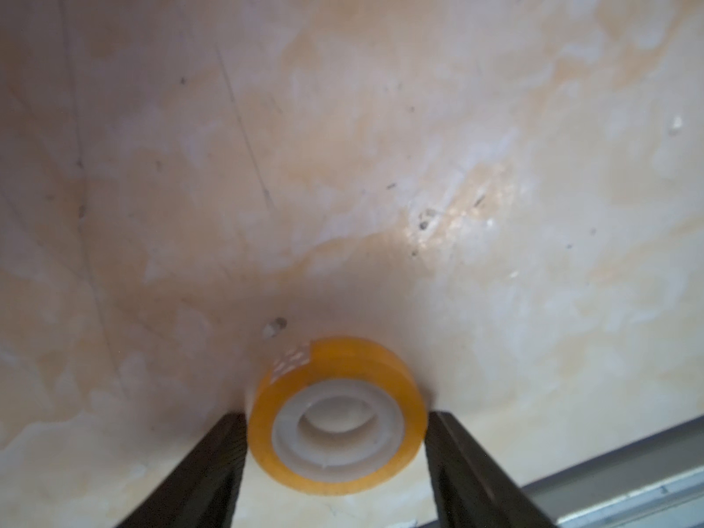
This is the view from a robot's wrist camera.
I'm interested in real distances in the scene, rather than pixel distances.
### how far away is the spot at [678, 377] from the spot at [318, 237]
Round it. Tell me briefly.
About 5 inches.

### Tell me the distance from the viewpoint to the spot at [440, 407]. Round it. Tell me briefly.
The depth is 4 inches.

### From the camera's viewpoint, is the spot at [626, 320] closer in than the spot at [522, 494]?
No.

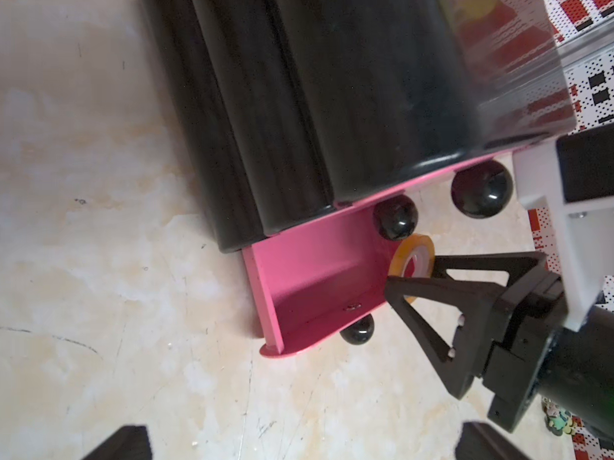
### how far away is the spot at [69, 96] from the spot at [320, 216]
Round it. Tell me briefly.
About 7 inches.

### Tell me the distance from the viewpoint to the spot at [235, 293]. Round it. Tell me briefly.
The depth is 10 inches.

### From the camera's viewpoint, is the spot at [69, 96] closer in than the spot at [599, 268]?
No.

